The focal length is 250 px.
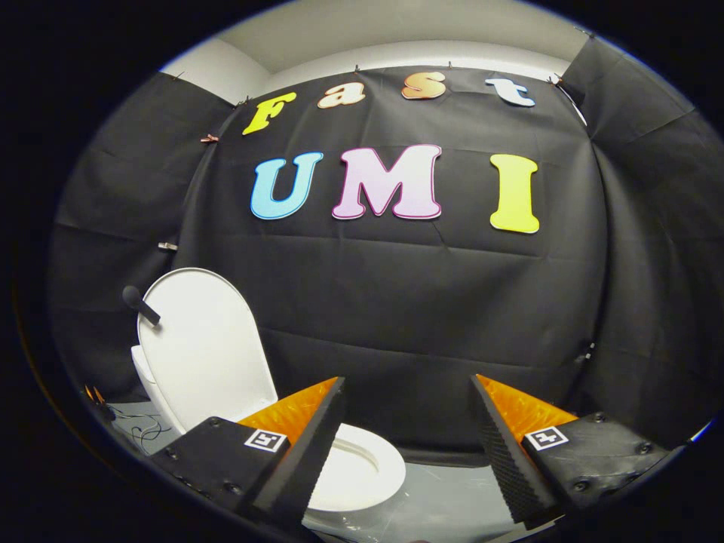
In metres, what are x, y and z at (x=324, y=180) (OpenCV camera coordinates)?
(-0.147, -0.373, 0.836)

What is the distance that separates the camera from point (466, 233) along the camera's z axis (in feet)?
2.171

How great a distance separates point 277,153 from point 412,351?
1058mm

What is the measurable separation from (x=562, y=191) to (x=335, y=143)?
0.855 meters

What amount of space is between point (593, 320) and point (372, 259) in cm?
75.8

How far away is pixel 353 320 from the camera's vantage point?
743 mm

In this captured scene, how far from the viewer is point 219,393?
0.458 m

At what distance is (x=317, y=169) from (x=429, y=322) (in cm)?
73.3

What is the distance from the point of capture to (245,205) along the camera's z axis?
95.6 cm

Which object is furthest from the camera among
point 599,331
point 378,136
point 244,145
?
point 244,145

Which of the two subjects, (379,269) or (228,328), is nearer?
(228,328)

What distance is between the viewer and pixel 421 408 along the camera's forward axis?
64.8 cm

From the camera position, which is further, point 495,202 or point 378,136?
point 378,136

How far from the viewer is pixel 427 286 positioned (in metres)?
0.681

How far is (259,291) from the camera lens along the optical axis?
875 mm

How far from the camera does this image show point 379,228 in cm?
74.6

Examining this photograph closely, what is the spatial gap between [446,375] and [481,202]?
0.611 m

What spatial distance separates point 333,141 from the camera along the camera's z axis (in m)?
0.856

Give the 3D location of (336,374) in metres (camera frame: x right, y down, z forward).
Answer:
(-0.096, 0.381, 0.744)

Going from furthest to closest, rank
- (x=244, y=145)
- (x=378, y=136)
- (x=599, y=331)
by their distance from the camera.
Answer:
1. (x=244, y=145)
2. (x=378, y=136)
3. (x=599, y=331)

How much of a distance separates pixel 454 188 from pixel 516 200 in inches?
7.93

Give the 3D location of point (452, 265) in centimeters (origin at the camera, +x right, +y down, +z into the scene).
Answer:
(25.5, -2.2, 66.5)
